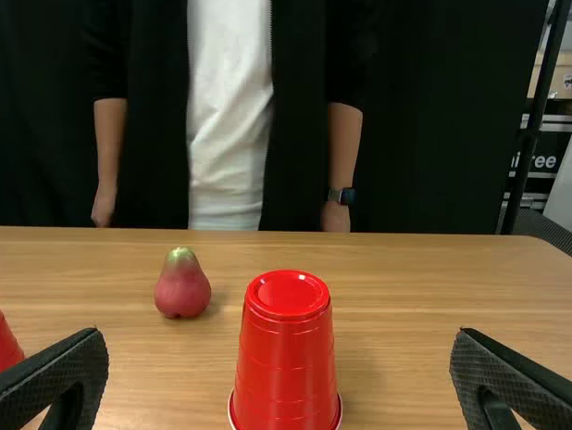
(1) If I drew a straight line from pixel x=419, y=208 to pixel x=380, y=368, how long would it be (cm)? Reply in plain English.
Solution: The distance is about 60.2 cm.
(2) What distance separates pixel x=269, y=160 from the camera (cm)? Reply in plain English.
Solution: Depth: 64.7 cm.
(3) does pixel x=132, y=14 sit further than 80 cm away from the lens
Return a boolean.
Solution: false
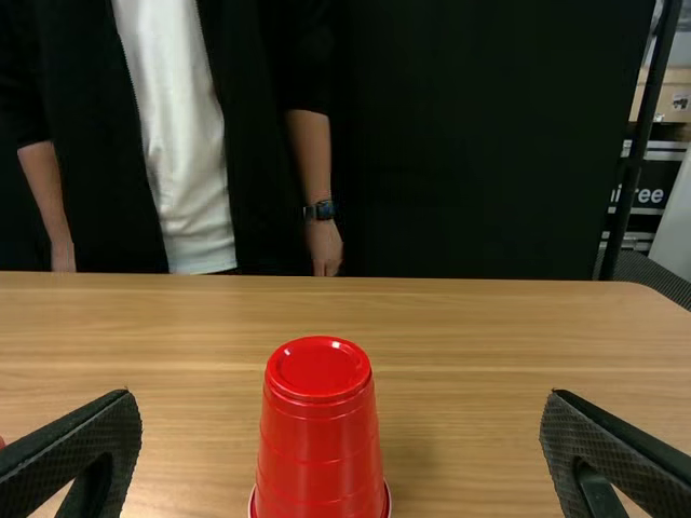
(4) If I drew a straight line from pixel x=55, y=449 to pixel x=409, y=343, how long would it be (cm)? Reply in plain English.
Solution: The distance is about 43.1 cm.
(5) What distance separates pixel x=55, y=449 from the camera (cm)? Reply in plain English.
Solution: Depth: 6.9 cm.
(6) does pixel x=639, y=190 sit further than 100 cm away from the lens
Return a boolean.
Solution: true
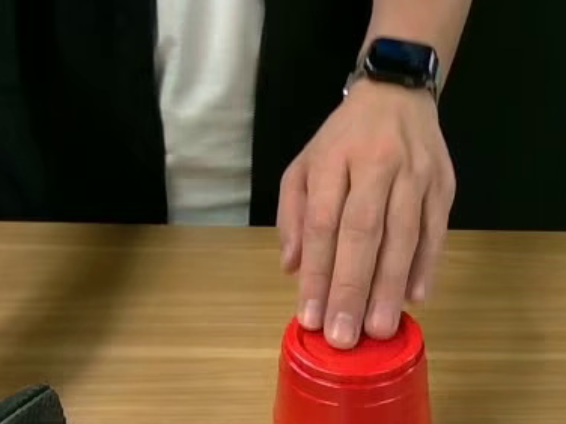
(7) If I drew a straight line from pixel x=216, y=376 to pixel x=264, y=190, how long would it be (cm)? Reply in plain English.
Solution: The distance is about 31.1 cm.
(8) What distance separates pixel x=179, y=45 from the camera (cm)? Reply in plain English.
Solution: Depth: 63.6 cm.
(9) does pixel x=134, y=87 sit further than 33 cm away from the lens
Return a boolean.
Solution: true
